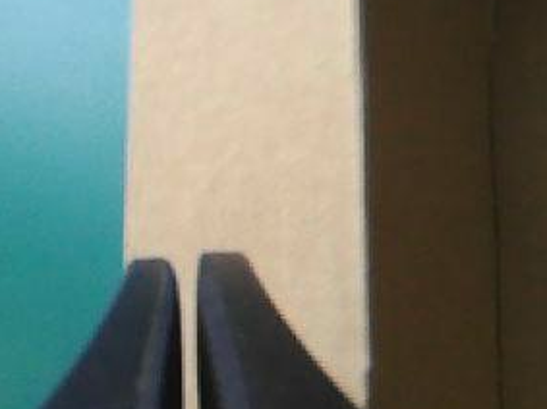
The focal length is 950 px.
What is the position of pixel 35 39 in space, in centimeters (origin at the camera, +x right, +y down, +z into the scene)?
(-13.5, -9.3, 52.8)

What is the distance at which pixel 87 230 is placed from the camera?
19.33 inches

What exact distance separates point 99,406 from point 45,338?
1.418 feet

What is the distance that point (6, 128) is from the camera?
1.750 feet

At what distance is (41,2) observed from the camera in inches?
20.83

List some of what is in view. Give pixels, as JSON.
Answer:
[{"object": "back wall", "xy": [242, 47]}]

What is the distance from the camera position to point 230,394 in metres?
0.088

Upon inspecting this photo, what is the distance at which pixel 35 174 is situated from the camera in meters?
0.516

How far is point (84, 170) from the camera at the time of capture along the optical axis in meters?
0.497

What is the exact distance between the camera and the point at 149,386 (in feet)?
0.290

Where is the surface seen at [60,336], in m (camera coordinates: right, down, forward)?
(-0.109, 0.068, 0.495)

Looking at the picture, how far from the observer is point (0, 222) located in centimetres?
52.8
